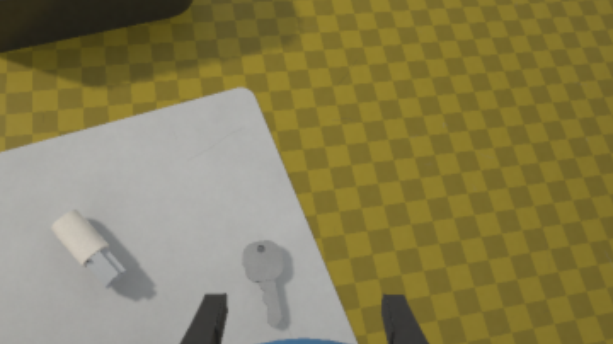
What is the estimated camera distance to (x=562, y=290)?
292mm

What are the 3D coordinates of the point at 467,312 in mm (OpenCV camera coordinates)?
(85, 74, 278)

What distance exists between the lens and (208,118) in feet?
0.961

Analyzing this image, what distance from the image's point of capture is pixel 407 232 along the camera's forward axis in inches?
11.38

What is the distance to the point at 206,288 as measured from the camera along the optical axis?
25.9 centimetres

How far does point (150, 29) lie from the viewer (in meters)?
0.308

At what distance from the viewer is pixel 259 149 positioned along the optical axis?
11.47 inches

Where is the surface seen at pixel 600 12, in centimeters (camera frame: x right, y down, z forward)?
(21.1, -11.5, 37.5)

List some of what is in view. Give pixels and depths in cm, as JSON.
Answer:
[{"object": "key", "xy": [264, 275], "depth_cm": 26.3}, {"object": "plug", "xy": [87, 247], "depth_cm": 24.5}]

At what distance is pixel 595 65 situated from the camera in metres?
0.356

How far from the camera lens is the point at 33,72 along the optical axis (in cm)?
28.6
